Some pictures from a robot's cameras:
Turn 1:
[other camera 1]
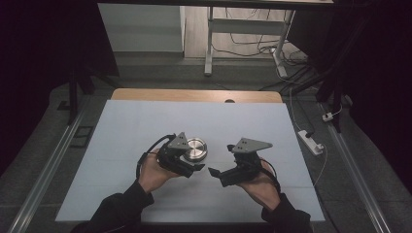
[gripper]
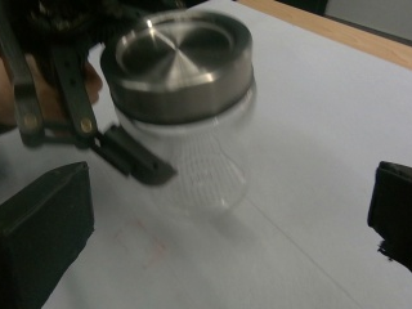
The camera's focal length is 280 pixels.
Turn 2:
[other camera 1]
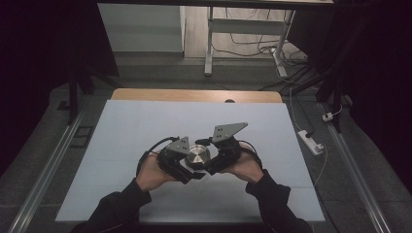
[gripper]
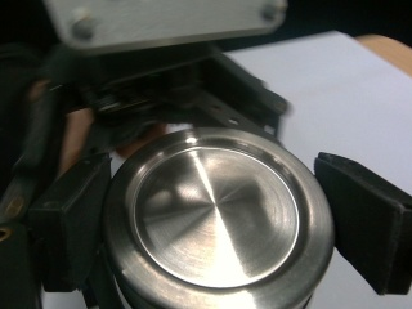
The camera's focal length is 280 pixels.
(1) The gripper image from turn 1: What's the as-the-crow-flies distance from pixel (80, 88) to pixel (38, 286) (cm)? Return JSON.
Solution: {"answer_cm": 10.4}
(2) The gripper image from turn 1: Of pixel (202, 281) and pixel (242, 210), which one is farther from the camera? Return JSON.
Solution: {"answer": "pixel (242, 210)"}
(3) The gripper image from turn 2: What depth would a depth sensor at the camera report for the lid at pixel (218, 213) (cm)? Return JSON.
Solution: {"answer_cm": 7.8}
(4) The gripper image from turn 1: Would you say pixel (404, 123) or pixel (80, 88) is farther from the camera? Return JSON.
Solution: {"answer": "pixel (404, 123)"}
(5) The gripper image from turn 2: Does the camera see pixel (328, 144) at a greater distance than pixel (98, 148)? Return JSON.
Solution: {"answer": true}
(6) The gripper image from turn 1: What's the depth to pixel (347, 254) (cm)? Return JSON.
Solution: {"answer_cm": 22.0}
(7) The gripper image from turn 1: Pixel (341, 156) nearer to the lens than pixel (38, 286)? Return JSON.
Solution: {"answer": false}
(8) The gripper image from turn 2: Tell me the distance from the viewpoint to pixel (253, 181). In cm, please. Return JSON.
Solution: {"answer_cm": 8.5}
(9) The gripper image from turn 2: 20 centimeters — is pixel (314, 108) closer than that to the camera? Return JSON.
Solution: {"answer": false}
